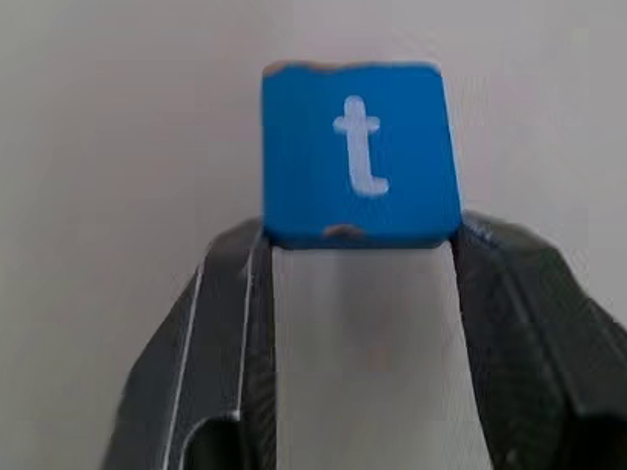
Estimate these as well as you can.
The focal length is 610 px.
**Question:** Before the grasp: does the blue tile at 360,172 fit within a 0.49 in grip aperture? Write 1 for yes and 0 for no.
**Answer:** 0

